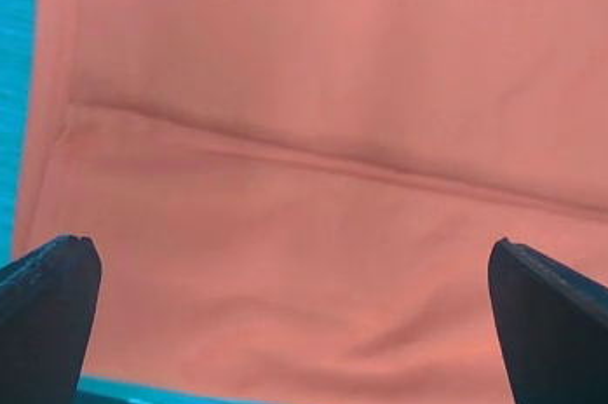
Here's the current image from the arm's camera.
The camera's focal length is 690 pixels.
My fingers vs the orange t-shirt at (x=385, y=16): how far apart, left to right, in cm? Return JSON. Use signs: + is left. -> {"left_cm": -3.8}
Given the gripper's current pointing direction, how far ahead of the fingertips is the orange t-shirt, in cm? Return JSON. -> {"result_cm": 16.1}
